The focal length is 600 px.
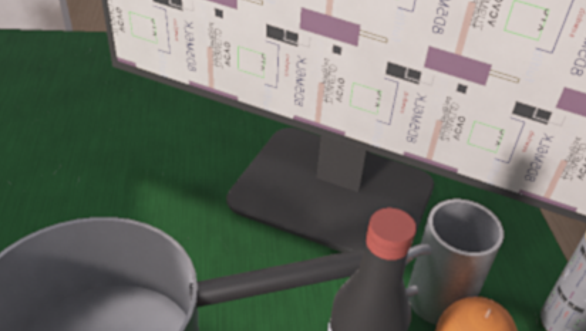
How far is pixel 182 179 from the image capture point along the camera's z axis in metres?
0.741

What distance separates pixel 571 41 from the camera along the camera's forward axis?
49.8 cm

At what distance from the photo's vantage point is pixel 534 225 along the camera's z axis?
0.712 meters

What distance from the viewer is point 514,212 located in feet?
2.387

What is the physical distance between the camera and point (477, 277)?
0.550 metres

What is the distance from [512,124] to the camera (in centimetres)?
56.9

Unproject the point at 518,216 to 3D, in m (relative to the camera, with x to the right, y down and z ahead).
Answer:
(0.282, 0.064, 0.722)

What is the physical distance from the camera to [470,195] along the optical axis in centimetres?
74.7

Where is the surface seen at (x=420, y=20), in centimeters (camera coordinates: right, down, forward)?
(11.8, -13.3, 54.9)

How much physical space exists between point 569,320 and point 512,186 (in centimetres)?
14.7

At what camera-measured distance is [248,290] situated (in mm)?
506
